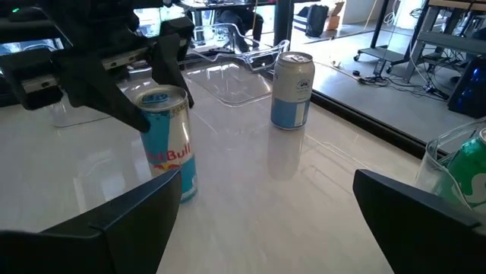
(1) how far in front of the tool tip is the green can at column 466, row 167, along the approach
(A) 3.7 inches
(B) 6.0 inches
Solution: (A) 3.7 inches
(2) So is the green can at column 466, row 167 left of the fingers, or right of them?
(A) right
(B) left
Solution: (A) right
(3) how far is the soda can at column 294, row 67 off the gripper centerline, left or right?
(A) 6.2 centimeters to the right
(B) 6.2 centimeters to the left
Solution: (A) 6.2 centimeters to the right
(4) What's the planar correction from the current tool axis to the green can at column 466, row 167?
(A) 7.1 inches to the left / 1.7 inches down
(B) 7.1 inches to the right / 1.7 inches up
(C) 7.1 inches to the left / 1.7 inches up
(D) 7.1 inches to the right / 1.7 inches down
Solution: (D) 7.1 inches to the right / 1.7 inches down
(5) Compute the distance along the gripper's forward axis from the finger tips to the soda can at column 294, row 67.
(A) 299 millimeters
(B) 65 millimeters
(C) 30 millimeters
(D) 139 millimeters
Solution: (A) 299 millimeters
